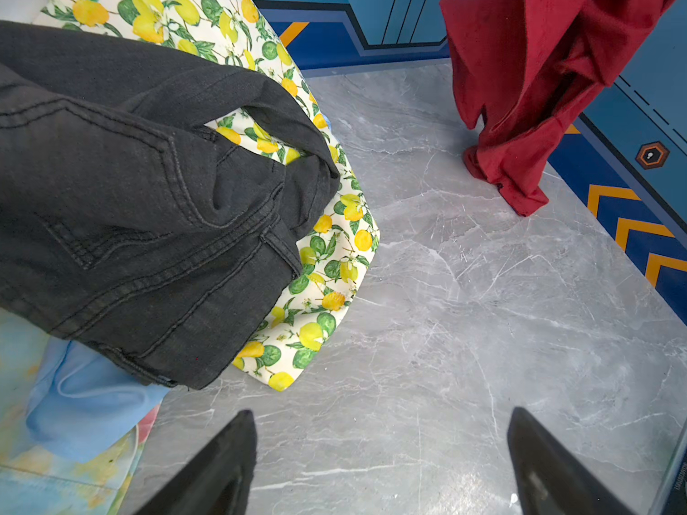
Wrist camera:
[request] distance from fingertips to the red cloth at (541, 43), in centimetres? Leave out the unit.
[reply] 38
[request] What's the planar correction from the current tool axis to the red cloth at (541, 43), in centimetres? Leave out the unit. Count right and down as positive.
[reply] 17, -13
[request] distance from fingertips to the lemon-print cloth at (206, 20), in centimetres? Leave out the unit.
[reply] 38
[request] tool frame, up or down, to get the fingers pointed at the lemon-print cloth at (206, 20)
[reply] up
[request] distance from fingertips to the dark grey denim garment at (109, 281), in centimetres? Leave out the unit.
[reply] 21
